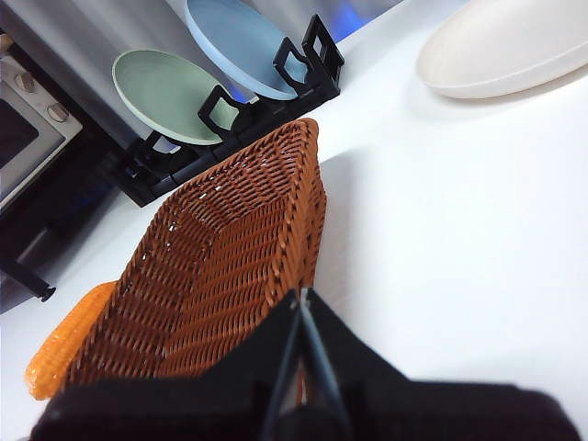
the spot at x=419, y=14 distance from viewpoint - 59 centimetres
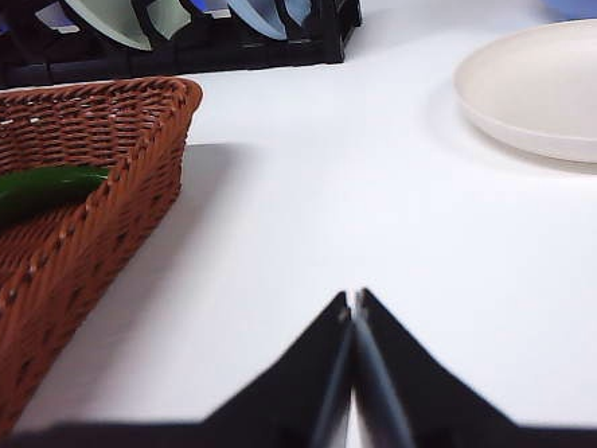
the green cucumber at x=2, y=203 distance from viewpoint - 37 centimetres
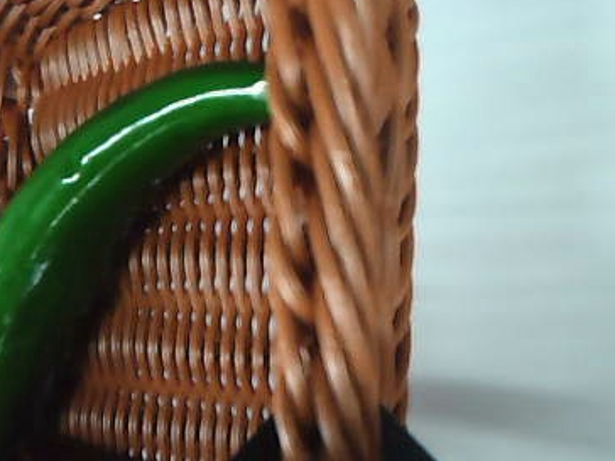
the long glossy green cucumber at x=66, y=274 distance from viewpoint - 19 centimetres
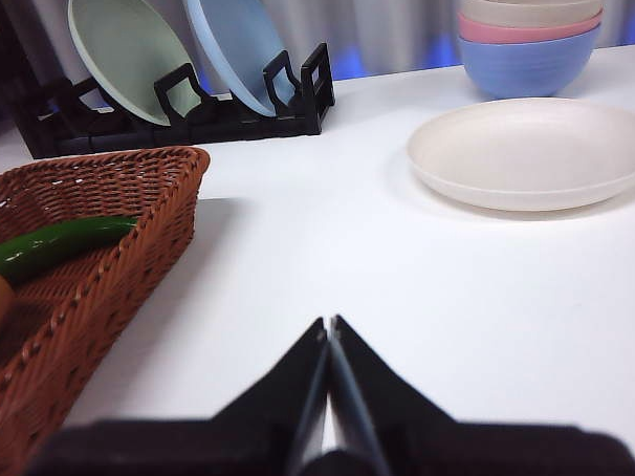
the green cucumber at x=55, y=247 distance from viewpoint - 36 centimetres
